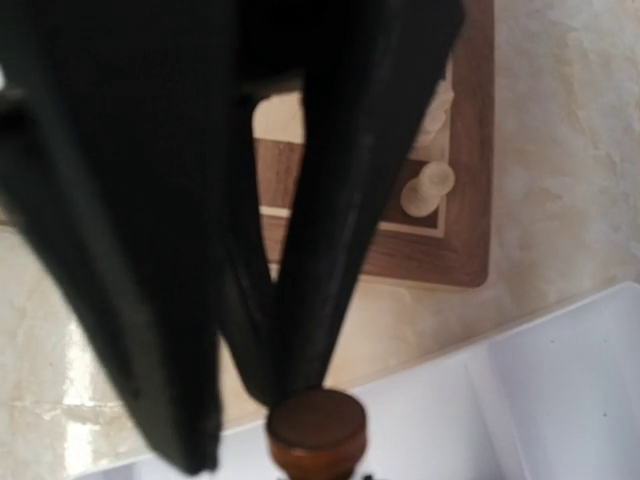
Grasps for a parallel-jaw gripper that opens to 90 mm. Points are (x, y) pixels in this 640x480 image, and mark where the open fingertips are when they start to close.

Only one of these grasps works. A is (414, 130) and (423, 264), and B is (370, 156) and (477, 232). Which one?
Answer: B

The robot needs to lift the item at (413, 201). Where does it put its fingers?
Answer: [[376, 163], [470, 226]]

